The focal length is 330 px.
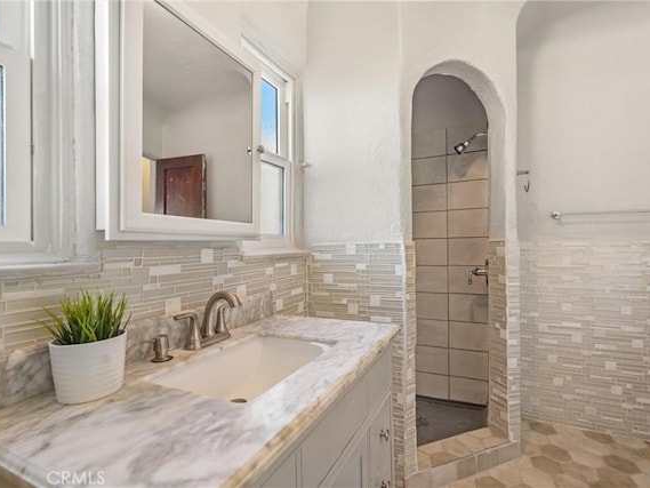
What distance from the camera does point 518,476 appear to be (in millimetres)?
1630

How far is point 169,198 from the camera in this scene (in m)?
0.94

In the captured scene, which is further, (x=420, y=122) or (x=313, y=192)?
(x=420, y=122)

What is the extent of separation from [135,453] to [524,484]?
184cm

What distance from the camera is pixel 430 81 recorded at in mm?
2368

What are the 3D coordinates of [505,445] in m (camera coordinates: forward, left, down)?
(1.72, -0.95, 1.05)

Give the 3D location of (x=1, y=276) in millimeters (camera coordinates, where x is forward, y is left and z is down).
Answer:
(669, 625, 62)

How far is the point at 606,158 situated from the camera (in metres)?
1.92

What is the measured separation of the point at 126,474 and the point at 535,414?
7.84 ft

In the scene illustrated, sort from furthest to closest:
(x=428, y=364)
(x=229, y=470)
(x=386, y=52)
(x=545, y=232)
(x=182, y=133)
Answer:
(x=428, y=364), (x=545, y=232), (x=386, y=52), (x=182, y=133), (x=229, y=470)

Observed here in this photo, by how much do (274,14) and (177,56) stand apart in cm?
81

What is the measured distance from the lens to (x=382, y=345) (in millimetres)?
1043

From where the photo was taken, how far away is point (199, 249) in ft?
3.77

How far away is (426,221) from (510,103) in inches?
37.4

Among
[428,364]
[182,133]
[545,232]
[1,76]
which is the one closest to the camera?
[1,76]

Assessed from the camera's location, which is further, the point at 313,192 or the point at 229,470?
the point at 313,192

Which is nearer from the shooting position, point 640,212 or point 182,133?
point 182,133

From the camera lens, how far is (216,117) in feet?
3.66

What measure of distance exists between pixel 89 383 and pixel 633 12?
2919mm

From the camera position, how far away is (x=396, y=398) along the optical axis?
60.3 inches

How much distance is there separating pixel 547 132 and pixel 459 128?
1.80ft

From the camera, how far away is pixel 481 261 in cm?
229

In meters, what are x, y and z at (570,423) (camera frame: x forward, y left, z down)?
(1.99, -1.50, 1.09)
